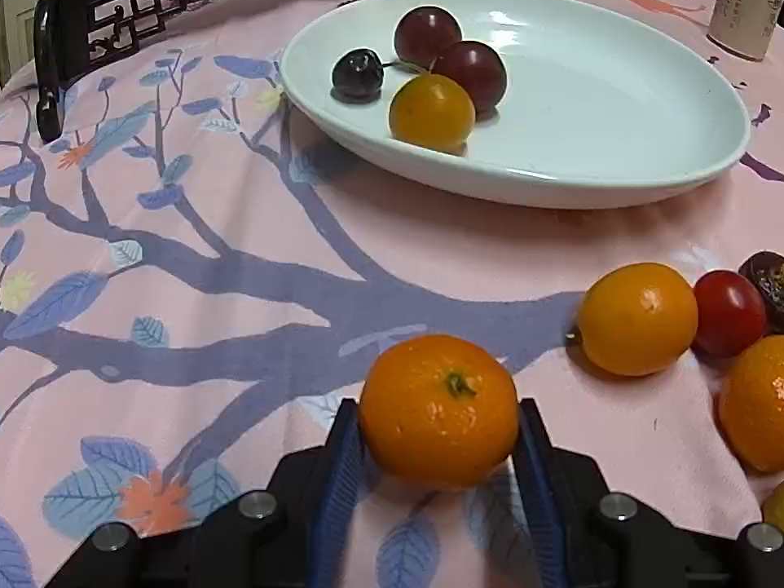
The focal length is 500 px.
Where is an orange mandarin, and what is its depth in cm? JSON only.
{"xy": [440, 411], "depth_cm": 10.2}
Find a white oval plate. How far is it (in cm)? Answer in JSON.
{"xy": [599, 126], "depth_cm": 25.1}
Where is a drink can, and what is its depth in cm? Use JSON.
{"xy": [748, 9], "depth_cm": 35.0}
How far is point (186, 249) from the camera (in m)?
0.188
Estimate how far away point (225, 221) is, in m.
0.198
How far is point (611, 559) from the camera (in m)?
0.068
